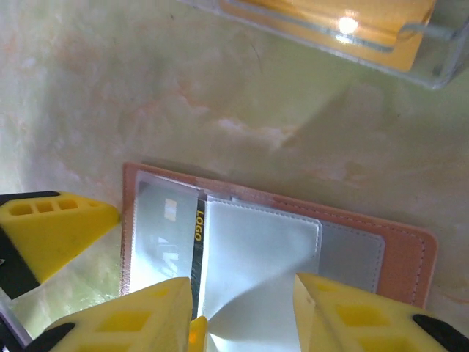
Q1. If a robot that mixes up left and right were told to grab the one on the left in this view, which of the orange card at (329, 22) or the black card at (196, 227) would it grab?
A1. the orange card

Q2. Cropping slivers off the image's upper edge, which object is lost sooner, the orange card at (329, 22) or the black card at (196, 227)?
A2. the orange card

Q3. Which way, right or left in the image, would the black card at (196, 227) be shoved if the orange card at (329, 22) were pushed straight into it?
A3. left

Q4. Which is safer from a crop that removes the bottom part of the photo, the black card at (196, 227) or the orange card at (329, 22)?
A4. the orange card

Q5. If this photo were mirrored side-to-side, on which side of centre would the card holder at (399, 249) be: right or left?
A5. left

Q6. If pixel size alone were used to judge real size, would that method underestimate or overestimate the orange card at (329, 22) relative to the black card at (196, 227)?
A6. overestimate

